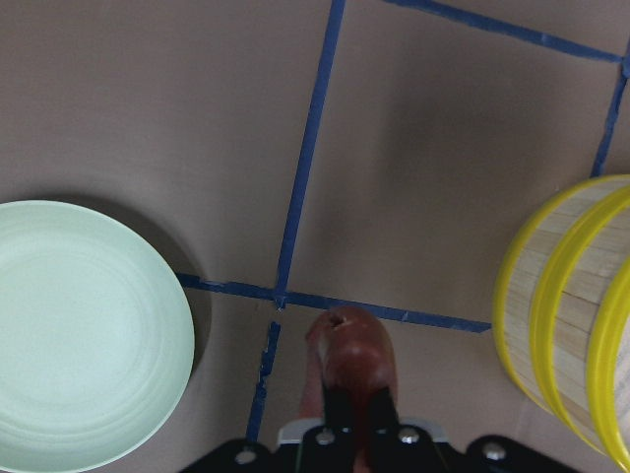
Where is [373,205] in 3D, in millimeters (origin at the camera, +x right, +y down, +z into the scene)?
(45, -26, 366)

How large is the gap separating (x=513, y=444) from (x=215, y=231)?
27.7 centimetres

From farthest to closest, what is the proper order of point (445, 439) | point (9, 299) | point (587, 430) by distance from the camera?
point (9, 299)
point (587, 430)
point (445, 439)

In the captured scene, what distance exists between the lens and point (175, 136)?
0.336m

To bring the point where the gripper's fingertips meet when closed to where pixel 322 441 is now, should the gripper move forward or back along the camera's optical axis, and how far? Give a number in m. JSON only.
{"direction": "back", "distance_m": 0.047}

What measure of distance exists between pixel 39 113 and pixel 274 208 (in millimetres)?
177

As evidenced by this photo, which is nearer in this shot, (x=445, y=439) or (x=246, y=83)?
(x=445, y=439)

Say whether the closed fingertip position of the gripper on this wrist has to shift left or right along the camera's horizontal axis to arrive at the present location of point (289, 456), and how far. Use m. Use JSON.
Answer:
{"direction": "left", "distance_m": 0.019}

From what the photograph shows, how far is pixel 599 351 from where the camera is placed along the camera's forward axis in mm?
278

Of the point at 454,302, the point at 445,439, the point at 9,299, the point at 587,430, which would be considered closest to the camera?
the point at 445,439

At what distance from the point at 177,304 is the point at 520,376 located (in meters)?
0.282

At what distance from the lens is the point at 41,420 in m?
0.344

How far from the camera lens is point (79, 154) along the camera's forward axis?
0.328m

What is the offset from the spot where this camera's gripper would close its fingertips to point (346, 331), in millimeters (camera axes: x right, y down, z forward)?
(-1, -22, 11)

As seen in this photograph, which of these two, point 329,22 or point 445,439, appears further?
point 329,22

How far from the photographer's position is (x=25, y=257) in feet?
1.071

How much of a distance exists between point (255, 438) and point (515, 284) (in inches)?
9.76

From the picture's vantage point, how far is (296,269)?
0.364m

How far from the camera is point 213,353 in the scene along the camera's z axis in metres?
0.364

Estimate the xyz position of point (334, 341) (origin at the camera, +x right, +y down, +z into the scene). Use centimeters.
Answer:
(0.6, 3.9, 17.2)

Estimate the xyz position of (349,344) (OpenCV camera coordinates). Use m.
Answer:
(0.011, 0.038, 0.162)

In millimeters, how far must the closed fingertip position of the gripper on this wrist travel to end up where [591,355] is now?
200

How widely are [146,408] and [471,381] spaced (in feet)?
0.891

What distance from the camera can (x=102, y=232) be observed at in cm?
32.4

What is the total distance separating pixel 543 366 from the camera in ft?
1.086

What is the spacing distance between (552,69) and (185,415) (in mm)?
409

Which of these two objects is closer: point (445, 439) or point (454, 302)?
point (445, 439)
